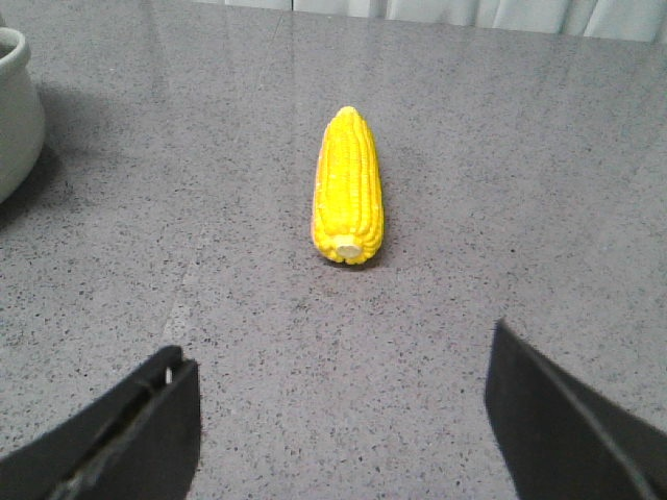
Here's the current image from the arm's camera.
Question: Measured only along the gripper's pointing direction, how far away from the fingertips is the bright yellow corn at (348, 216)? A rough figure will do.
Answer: 23 cm

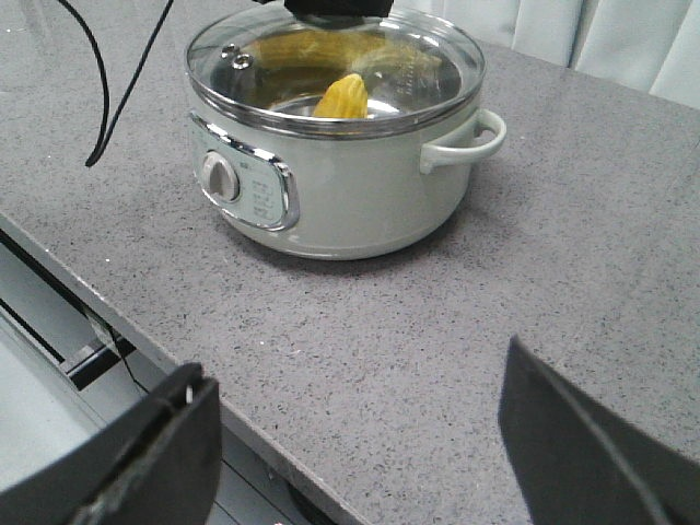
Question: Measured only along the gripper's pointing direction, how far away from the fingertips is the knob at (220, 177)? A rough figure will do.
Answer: 30 cm

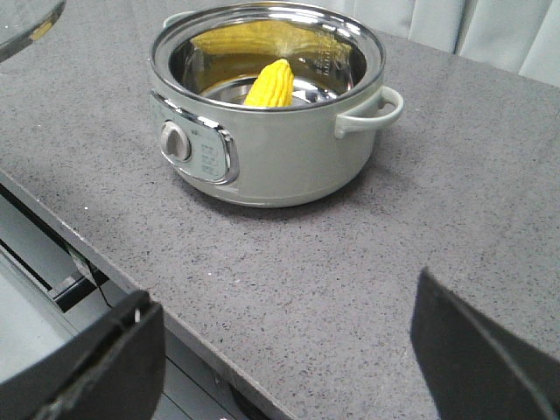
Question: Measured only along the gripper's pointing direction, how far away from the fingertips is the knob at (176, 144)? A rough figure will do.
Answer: 30 cm

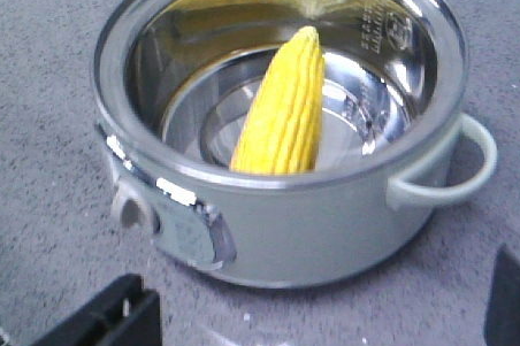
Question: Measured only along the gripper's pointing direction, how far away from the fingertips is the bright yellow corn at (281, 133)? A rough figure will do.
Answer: 25 cm

